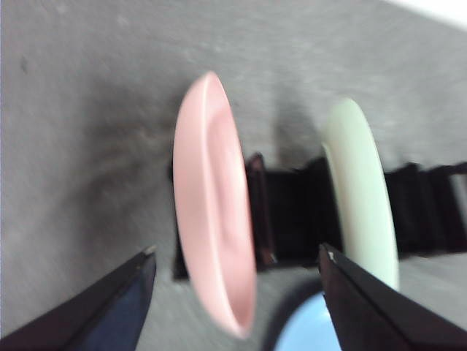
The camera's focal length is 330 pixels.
[request] What is the remaining forward travel for the fingers to reach the pink plate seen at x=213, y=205?
[reply] Ignoring sideways offset, the pink plate is ahead of the fingertips along the gripper's axis by 7.0 cm.
[request] The pink plate, relative to the gripper: left side or right side?
[reply] Relative to my fingers, the pink plate is on my left.
